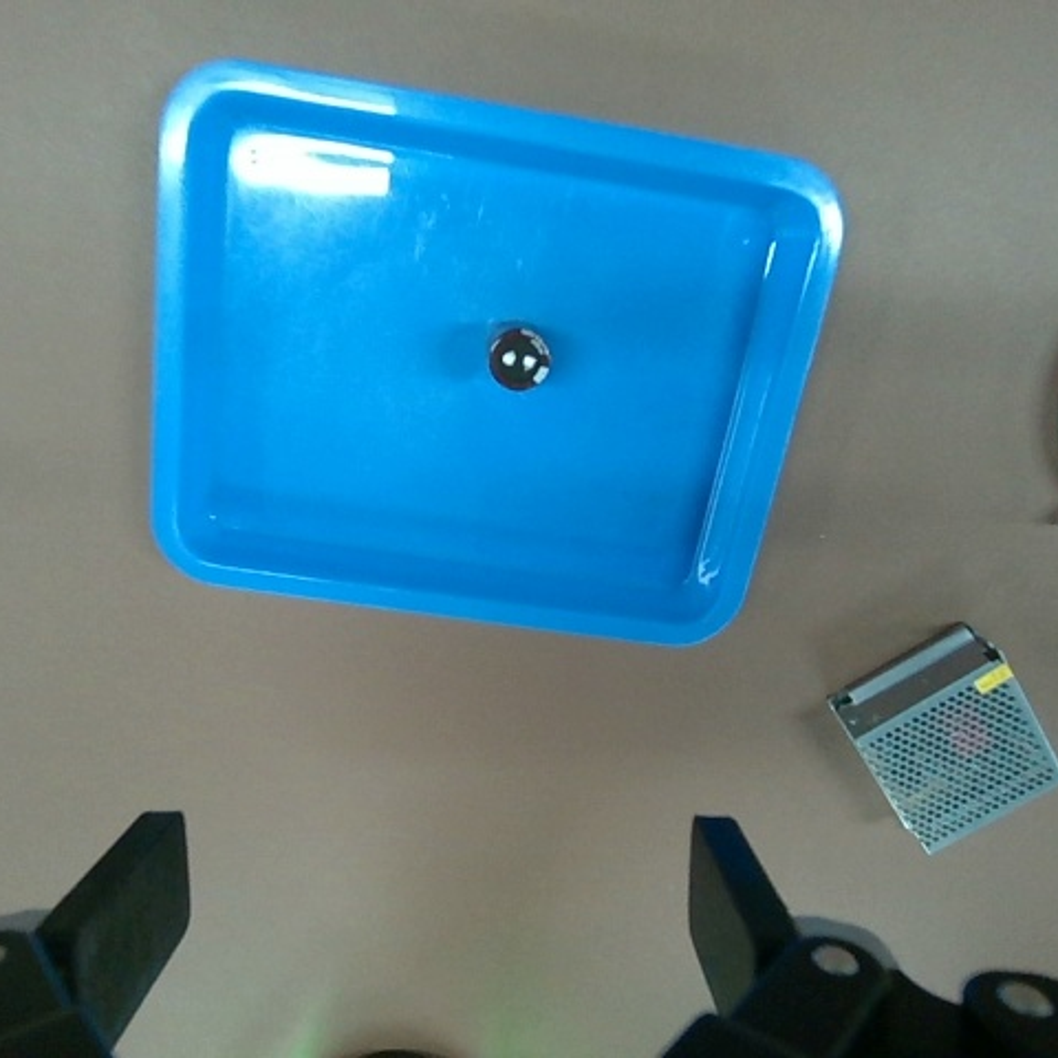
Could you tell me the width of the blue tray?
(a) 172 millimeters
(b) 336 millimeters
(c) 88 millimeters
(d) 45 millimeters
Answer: (b) 336 millimeters
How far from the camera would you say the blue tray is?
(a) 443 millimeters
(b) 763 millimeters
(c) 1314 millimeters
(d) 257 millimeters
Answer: (a) 443 millimeters
